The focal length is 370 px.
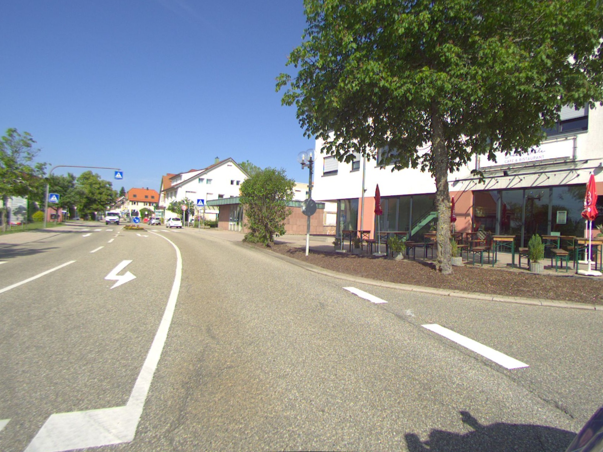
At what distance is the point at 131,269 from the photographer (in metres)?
9.93

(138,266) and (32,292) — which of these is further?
(138,266)

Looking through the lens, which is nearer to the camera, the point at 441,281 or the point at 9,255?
the point at 441,281

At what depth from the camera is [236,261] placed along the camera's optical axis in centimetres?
1232

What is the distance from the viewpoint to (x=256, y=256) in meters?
14.1

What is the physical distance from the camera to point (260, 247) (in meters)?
17.7

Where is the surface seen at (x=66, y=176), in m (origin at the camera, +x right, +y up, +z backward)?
(-29.02, 5.89, -47.00)

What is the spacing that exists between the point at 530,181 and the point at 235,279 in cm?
1132

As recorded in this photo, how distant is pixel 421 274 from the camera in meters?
8.70

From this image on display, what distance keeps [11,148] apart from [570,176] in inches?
1209

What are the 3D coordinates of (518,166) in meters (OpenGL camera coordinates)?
(8.15, 2.15, -13.78)

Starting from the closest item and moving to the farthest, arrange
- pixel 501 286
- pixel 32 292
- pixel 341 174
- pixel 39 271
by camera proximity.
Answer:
pixel 32 292 → pixel 501 286 → pixel 39 271 → pixel 341 174

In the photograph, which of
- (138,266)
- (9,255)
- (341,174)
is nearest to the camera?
(138,266)

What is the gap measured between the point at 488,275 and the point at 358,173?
14.7 meters

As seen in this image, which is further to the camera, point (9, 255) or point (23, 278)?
point (9, 255)

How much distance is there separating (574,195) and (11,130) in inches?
1304

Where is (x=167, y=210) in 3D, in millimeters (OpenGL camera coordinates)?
(-26804, 2965, -75708)

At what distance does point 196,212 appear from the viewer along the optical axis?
6807 centimetres

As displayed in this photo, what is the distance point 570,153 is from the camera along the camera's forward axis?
12.3m

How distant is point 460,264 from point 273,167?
1038 cm

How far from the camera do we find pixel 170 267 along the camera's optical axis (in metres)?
10.4

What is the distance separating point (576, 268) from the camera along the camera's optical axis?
8696 millimetres

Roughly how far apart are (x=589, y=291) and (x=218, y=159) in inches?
2934
